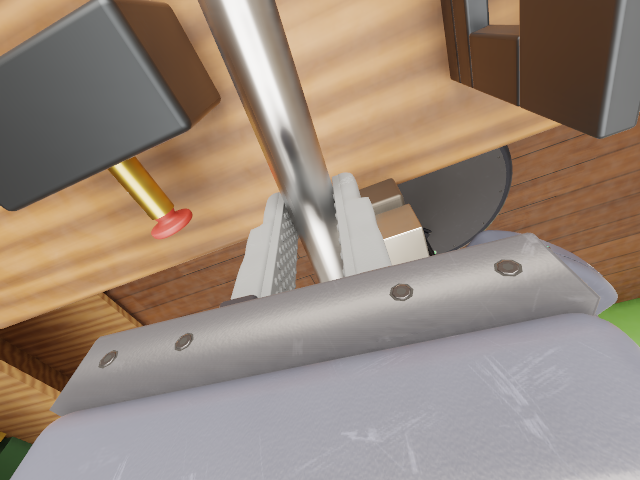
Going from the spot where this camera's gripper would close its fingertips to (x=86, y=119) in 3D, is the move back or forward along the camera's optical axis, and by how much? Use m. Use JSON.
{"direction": "forward", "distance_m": 0.092}

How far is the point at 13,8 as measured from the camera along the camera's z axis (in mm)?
297

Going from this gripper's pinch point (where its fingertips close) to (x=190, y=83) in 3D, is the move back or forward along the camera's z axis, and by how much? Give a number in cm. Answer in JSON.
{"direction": "forward", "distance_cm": 12.4}

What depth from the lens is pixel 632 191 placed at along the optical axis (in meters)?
1.332

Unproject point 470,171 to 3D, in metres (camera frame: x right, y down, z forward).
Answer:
(0.492, -0.224, 0.978)

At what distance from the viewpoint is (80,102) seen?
0.239 metres

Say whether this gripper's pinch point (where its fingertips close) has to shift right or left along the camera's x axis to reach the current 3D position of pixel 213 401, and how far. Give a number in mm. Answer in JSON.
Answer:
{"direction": "left", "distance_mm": 16}

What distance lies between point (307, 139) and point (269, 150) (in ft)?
0.051

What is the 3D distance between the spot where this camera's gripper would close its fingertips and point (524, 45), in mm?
184

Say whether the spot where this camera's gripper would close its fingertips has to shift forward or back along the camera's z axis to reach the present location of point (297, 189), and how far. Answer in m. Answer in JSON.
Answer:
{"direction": "back", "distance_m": 0.029}

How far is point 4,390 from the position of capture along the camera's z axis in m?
1.169

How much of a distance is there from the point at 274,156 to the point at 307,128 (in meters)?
0.017

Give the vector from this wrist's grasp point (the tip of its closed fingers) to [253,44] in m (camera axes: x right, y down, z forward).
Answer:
(-0.018, -0.042, -0.059)

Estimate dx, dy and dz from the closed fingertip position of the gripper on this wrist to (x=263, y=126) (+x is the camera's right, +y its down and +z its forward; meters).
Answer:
(-0.018, -0.022, -0.043)

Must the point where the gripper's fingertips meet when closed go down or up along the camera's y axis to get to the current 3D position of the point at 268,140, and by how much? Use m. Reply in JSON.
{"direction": "up", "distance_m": 0.017}

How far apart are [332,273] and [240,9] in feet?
0.368

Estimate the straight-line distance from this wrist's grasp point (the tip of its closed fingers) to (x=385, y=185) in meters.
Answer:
0.268

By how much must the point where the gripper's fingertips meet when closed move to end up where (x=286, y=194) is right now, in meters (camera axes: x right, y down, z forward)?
(-0.012, 0.001, -0.025)

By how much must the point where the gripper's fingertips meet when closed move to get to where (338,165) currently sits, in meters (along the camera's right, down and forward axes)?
(0.028, -0.080, 0.248)

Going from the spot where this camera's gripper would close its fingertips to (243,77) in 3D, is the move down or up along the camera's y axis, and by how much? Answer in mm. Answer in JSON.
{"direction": "up", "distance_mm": 35}
